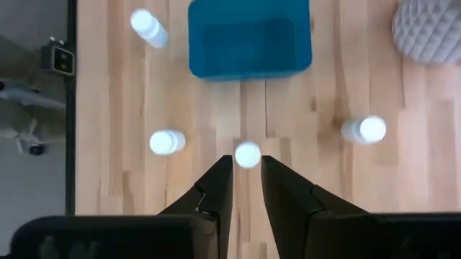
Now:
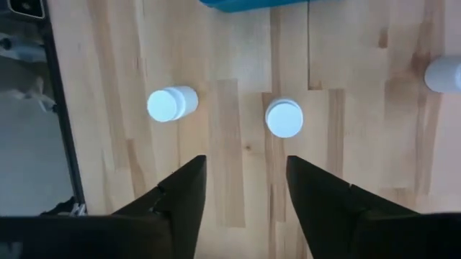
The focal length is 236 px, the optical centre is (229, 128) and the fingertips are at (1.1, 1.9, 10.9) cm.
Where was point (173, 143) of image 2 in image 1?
[162, 174]
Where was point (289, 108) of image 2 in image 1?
[252, 147]
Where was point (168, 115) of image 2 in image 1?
[164, 149]
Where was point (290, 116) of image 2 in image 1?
[253, 152]
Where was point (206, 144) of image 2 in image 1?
[189, 175]
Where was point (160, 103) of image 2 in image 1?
[160, 140]
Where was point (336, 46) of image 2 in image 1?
[284, 108]
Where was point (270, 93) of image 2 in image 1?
[239, 139]
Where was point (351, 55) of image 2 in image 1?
[293, 115]
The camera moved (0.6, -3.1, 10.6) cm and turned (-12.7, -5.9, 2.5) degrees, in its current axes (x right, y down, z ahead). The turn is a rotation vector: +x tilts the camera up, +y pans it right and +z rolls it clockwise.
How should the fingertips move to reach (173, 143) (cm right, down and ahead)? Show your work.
Same point in image 1: (162, 174)
Lens distortion: small
With the camera's turn undone = (162, 174) rotated by (12.7, 5.9, -2.5) degrees = (190, 123)
Disparity in y = 123 - 143 = -20 px
Pixels from centre = 123 - 128 = -5 px
Depth = (focal length * move down - pixels from centre * move ahead) / disparity = (236 * (-3.1) - (-5) * 10.6) / (-20) = (-731.6 - (-53)) / (-20) = -678.6 / (-20) = 33.9 cm
Right of the camera = (x - centre x) * depth / focal length = (173 - 229) * 33.9 / 236 = -8.0 cm
Down from the camera = (y - centre y) * depth / focal length = (143 - 128) * 33.9 / 236 = 2.2 cm
Offset = (right, down, depth) - fingertips = (-8.0, 2.2, 33.9) - (1.1, 1.9, 10.9) = (-9.1, 0.3, 23.0) cm
Would closing now pinch that exact spot? no
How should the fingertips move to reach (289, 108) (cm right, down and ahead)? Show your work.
Same point in image 1: (252, 147)
Lens distortion: small
With the camera's turn undone = (252, 147) rotated by (12.7, 5.9, -2.5) degrees = (277, 93)
Disparity in y = 93 - 108 = -15 px
Pixels from centre = 93 - 128 = -35 px
Depth = (focal length * move down - pixels from centre * move ahead) / disparity = (236 * (-3.1) - (-35) * 10.6) / (-15) = (-731.6 - (-371)) / (-15) = -360.6 / (-15) = 24.0 cm
Right of the camera = (x - centre x) * depth / focal length = (289 - 229) * 24.0 / 236 = 6.1 cm
Down from the camera = (y - centre y) * depth / focal length = (108 - 128) * 24.0 / 236 = -2.0 cm
Offset = (right, down, depth) - fingertips = (6.1, -2.0, 24.0) - (1.1, 1.9, 10.9) = (5.0, -3.9, 13.1) cm
Would closing now pinch that exact spot? no
